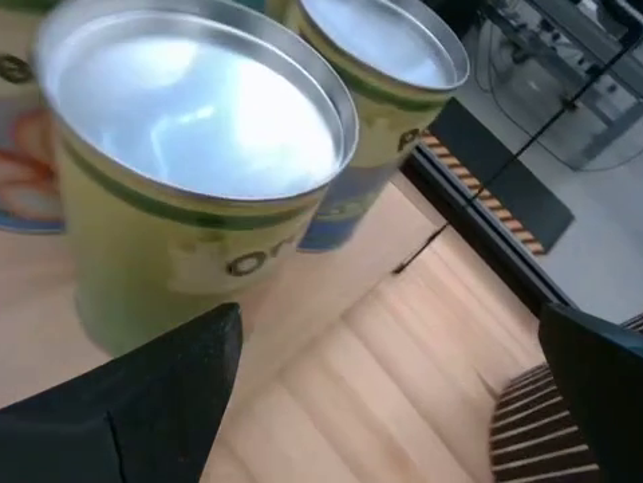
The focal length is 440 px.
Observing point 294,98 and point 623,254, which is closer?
point 294,98

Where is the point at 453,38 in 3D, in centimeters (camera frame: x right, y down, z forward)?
(5.3, -8.2, 17.1)

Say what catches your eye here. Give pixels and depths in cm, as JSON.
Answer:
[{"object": "green-labelled can", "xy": [200, 175], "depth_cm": 9.8}]

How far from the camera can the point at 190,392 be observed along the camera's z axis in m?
0.081

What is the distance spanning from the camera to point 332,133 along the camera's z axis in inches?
4.70

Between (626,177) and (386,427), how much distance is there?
302.9 centimetres

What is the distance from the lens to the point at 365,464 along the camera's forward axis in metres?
0.203

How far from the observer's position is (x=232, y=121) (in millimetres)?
108

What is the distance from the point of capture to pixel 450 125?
212.9 cm

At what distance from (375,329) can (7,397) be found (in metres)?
0.165

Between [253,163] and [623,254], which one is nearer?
[253,163]

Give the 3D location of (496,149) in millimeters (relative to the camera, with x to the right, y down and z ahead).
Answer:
(912, -479, 2192)

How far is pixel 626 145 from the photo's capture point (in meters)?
2.810

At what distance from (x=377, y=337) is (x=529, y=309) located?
0.136 m

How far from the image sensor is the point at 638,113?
88.22 inches

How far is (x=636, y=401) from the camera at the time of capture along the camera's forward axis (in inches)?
2.80

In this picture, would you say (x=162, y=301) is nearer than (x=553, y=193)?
Yes

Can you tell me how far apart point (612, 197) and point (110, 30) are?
2.831 m
